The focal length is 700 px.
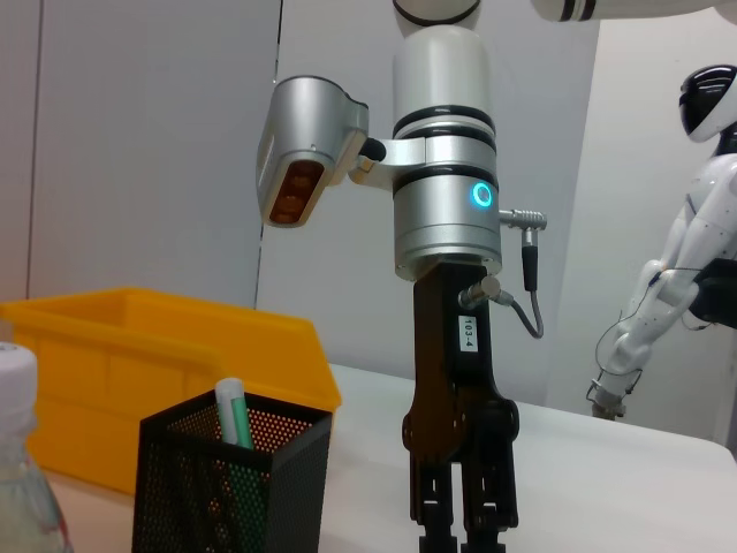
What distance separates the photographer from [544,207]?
2.827 ft

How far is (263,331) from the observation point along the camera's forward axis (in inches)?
22.75

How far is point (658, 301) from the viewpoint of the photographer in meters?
1.85

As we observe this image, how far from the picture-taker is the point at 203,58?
2.521ft

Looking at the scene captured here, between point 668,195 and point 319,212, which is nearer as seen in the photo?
point 319,212

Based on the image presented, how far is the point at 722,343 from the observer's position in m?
2.45

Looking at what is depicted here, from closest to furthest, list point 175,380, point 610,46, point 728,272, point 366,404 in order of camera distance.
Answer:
point 175,380, point 366,404, point 728,272, point 610,46

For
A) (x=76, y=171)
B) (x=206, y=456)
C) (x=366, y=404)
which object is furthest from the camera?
(x=366, y=404)

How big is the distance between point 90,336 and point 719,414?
6.525 ft

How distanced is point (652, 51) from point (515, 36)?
1.88 meters

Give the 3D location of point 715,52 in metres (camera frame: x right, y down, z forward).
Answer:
(1.217, -0.781, 2.429)

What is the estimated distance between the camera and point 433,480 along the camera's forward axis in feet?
1.31

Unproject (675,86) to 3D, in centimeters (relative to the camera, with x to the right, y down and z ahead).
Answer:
(108.8, -66.8, 245.3)

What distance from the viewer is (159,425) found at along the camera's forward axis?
0.35 m

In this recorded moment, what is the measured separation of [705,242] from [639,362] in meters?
0.35

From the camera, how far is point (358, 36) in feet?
2.94

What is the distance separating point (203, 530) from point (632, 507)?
0.39 m

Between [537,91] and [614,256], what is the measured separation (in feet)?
6.08

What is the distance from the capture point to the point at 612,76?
98.22 inches

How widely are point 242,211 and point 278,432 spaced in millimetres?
551

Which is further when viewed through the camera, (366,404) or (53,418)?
(366,404)

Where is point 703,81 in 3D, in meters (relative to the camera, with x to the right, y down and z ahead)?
(0.925, -0.538, 1.918)

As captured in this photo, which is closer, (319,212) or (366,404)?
(366,404)
